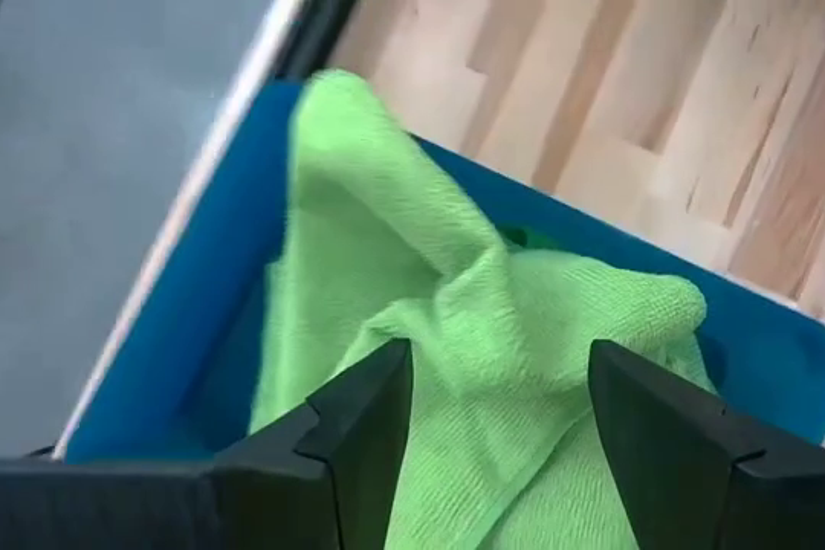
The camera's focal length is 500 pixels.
Give the distance from the end effector fingertips to the green towel near x=474, y=350. (Unit: cm) Number only.
3.2
